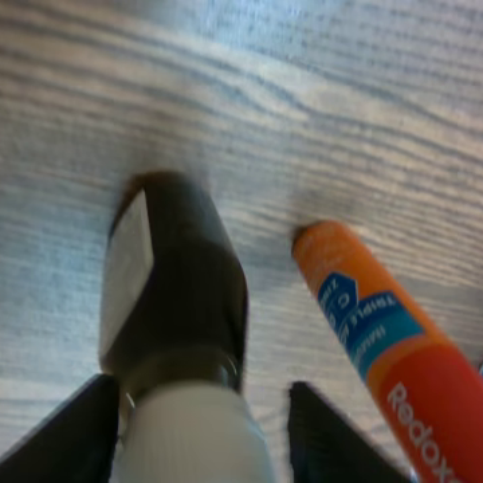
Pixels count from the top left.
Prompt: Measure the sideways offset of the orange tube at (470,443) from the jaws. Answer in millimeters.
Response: 59 to the right

